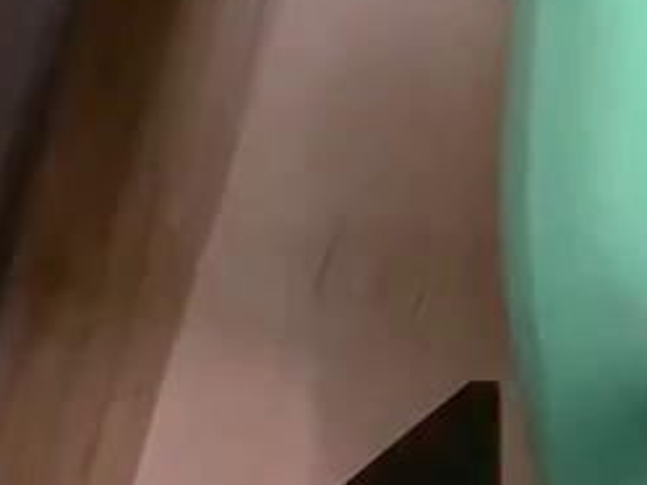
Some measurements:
Range to pixel <210, 418>? (Unit: centimetres)
11.3
Range to pixel <515, 87>? (Unit: centimetres)
10.3
Range to pixel <95, 335>? (Unit: centimetres)
11.3
Range to pixel <84, 358>? (Unit: centimetres)
11.3
